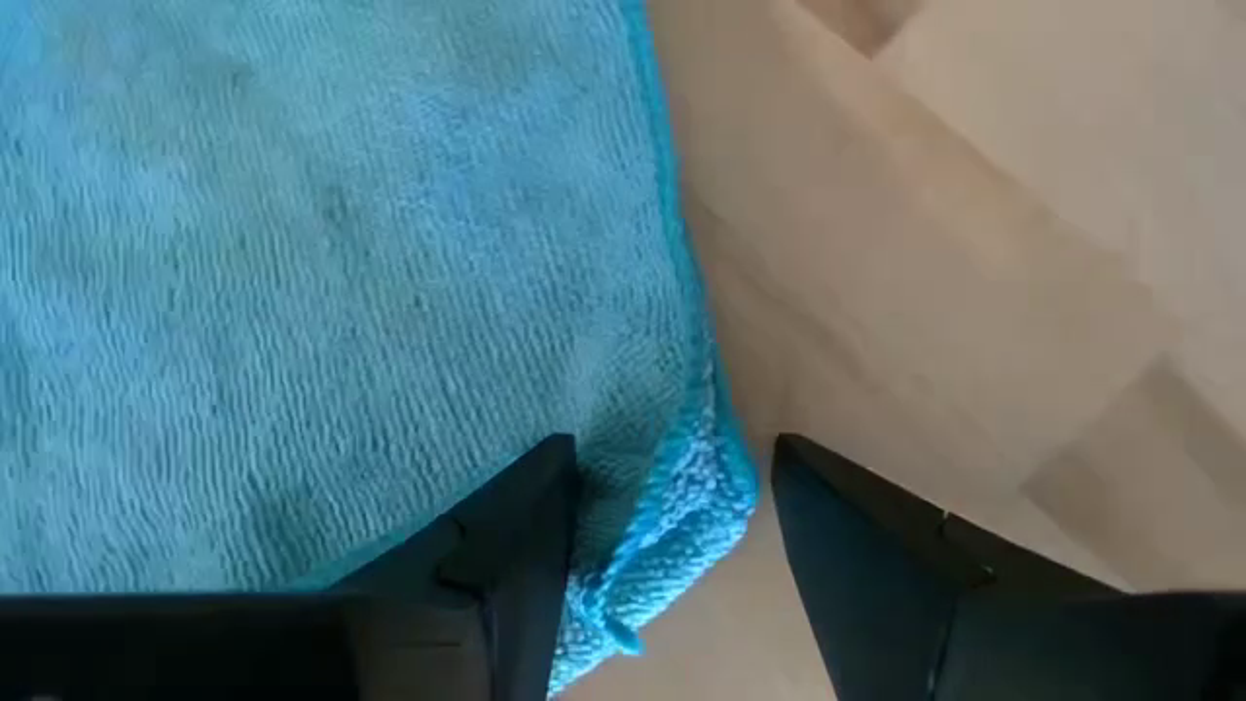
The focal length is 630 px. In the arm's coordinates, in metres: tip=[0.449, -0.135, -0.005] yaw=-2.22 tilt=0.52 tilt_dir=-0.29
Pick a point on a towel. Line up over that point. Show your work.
Towel: pixel (347, 271)
Spot straight below the gripper: (686, 466)
Error right in the image ≈ -0.063 m
Error up in the image ≈ 0.036 m
Image right, in the arm's axes = (cos(yaw), sin(yaw)) = (cos(-2.22), sin(-2.22)) = (-0.605, -0.797)
Image up, in the arm's axes = (-sin(yaw), cos(yaw)) = (0.797, -0.605)
Move = error right × image right + error up × image up = -0.063 × (-0.605, -0.797) + 0.036 × (0.797, -0.605) = (0.067, 0.028) m
Goal = tip + move = (0.449, -0.135) + (0.067, 0.028) = (0.516, -0.107) m
Length of the move = √(0.067² + 0.028²) = 0.073 m
Lined up to begin with (within 0.02 m)? 0.073 ≥ 0.02, so no
